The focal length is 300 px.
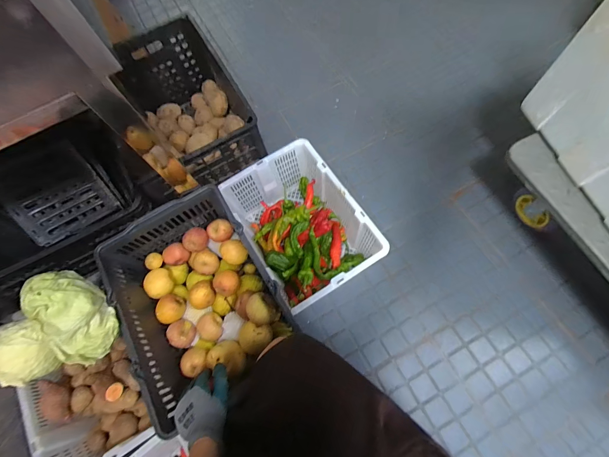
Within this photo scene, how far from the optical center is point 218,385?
21.68 inches

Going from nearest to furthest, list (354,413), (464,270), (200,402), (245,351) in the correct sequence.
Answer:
(354,413) < (200,402) < (245,351) < (464,270)

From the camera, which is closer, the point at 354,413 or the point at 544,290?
the point at 354,413

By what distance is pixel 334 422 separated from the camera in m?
0.450

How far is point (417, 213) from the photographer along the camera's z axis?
94.1 cm

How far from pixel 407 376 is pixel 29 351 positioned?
84.0 centimetres

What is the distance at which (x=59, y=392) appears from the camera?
661mm

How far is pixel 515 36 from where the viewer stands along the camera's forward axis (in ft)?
4.216

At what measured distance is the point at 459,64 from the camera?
1.159 metres

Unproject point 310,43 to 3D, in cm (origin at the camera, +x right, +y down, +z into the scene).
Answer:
(2.8, -80.5, 129.4)

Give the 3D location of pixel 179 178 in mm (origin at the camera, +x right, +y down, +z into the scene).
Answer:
(-372, -150, 887)

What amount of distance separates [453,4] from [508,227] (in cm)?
111.9

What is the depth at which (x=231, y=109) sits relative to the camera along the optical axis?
3.380 ft

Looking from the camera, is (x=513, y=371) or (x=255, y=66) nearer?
(x=513, y=371)

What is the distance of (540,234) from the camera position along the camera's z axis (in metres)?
0.888

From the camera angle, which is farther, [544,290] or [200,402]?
[544,290]

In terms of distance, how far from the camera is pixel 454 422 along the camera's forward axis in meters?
0.712

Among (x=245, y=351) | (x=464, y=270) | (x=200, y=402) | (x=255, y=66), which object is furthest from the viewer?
(x=255, y=66)

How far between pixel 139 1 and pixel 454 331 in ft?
6.020

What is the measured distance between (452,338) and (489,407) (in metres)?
0.166

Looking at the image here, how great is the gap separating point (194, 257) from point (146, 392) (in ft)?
1.076

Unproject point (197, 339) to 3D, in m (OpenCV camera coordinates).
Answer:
(-0.271, 0.281, 0.760)

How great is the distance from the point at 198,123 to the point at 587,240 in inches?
45.06
